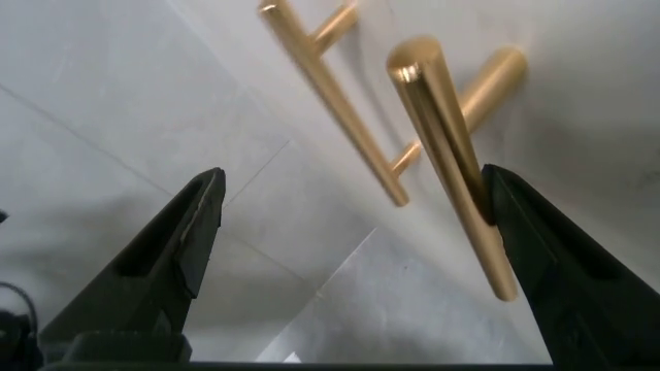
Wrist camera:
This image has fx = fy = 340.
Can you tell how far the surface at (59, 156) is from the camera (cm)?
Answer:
45.2 cm
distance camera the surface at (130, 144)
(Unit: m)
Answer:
0.489 m
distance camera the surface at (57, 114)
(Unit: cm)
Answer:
43.1 cm
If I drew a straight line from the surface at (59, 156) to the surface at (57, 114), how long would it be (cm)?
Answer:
5.7 cm
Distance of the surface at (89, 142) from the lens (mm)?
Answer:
463 mm
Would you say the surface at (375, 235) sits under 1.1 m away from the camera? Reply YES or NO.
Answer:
YES
